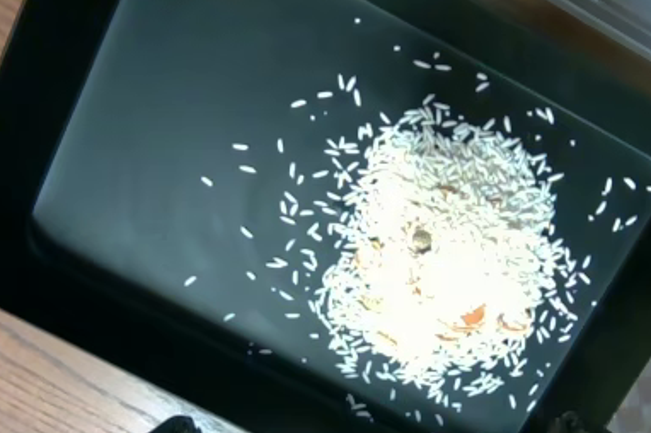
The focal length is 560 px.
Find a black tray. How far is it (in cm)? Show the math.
Pixel: (155, 70)
Edges: (12, 40), (646, 357)
Size in pixels = sqrt((646 - 12)**2 + (357 - 40)**2) = 709 px
Real size ~ 27.5 cm
Distance from the camera = focal length * real size / size in pixels = 560 * 27.5 / 709 = 21.7 cm
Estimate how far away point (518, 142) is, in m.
0.240
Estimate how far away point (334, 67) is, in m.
0.237
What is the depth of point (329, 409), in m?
0.259
